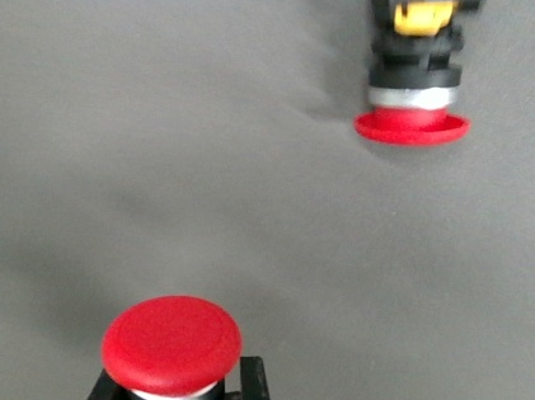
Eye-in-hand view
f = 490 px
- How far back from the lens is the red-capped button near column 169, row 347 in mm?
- 128 mm
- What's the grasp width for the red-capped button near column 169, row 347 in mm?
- 37 mm
